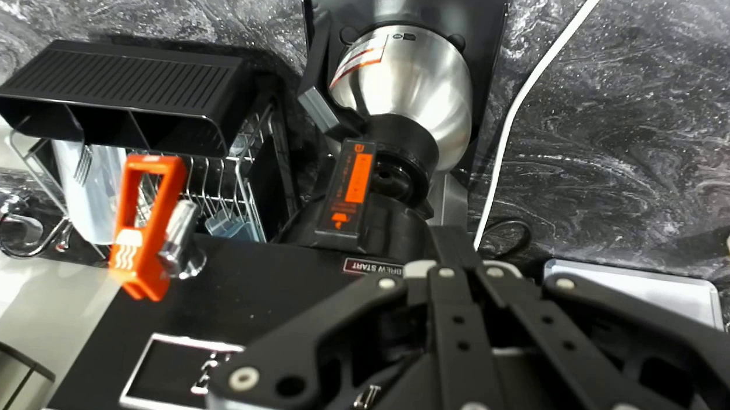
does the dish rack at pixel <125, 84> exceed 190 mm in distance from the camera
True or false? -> true
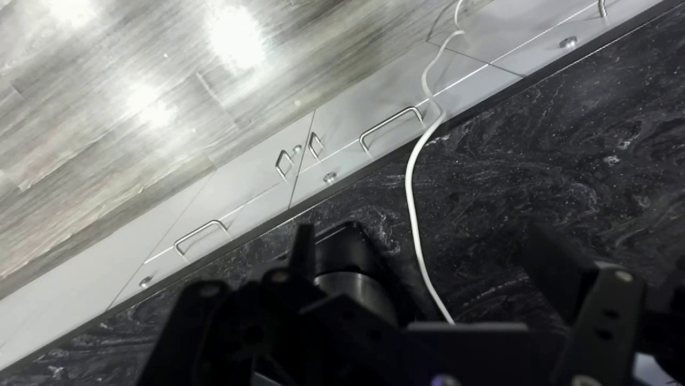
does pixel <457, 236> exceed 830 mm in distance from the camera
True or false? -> false
